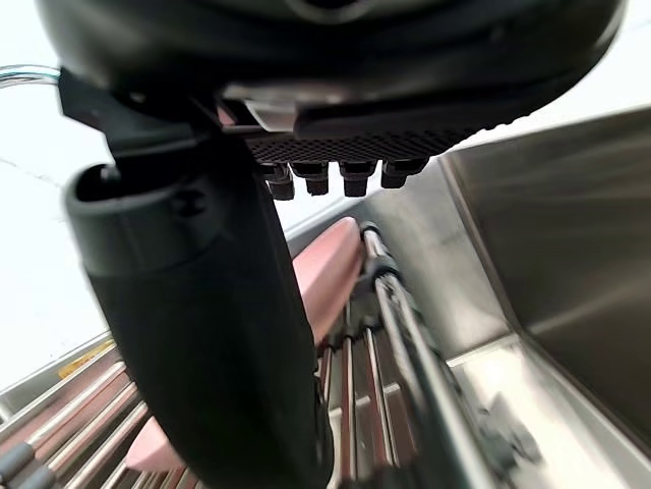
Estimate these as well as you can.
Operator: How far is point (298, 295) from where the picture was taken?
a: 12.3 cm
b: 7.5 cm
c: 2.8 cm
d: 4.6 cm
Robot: b
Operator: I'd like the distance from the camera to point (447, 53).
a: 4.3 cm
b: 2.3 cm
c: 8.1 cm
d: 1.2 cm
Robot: a
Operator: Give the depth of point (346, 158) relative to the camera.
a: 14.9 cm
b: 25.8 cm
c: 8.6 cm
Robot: c
